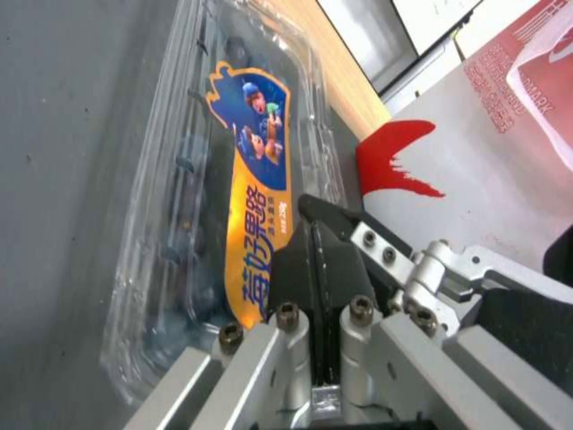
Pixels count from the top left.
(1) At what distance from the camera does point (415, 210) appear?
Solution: About 275 millimetres.
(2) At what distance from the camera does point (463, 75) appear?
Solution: About 306 millimetres.
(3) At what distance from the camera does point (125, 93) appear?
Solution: About 143 millimetres.
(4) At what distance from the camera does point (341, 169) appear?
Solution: About 322 millimetres.
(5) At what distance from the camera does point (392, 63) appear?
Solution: About 2952 millimetres.
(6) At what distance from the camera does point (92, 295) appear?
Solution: About 103 millimetres.
